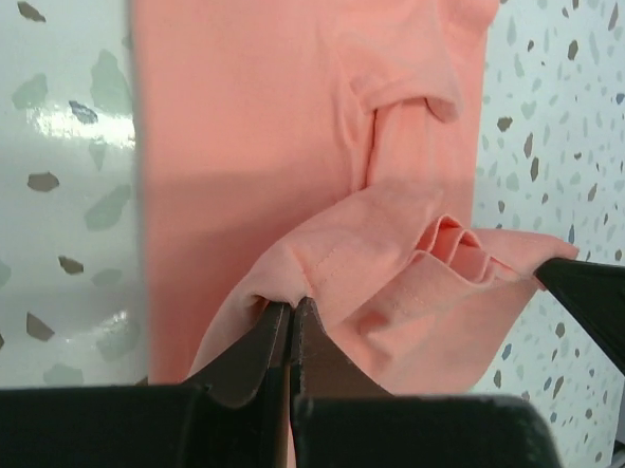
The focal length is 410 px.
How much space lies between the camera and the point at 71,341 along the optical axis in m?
0.18

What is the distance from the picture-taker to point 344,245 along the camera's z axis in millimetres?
156

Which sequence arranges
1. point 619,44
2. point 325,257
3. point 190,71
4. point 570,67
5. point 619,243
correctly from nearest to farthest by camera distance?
point 325,257 → point 190,71 → point 570,67 → point 619,44 → point 619,243

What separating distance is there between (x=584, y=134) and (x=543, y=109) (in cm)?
8.1

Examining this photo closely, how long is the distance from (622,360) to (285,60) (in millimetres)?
214

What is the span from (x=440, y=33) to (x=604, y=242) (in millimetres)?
339

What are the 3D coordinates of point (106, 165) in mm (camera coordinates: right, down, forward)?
(-87, -29, 173)

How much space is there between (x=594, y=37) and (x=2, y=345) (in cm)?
49.4

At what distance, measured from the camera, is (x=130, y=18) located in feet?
0.56

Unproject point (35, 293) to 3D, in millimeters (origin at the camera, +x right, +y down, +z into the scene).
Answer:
(-112, 24, 166)

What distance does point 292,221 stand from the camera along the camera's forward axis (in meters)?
0.22

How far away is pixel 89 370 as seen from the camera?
181mm

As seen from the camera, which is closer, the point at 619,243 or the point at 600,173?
the point at 600,173

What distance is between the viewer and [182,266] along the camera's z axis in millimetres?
191

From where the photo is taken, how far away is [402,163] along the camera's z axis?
253mm

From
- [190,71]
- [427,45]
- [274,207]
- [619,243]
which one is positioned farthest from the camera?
[619,243]

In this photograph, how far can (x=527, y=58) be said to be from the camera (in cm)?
32.4

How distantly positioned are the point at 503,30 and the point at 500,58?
0.02 metres

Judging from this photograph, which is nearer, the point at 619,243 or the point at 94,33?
the point at 94,33

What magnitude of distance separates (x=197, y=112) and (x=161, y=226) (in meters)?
0.06

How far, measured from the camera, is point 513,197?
0.34 m

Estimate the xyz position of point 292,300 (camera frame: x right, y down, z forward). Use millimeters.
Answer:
(-7, 22, 137)
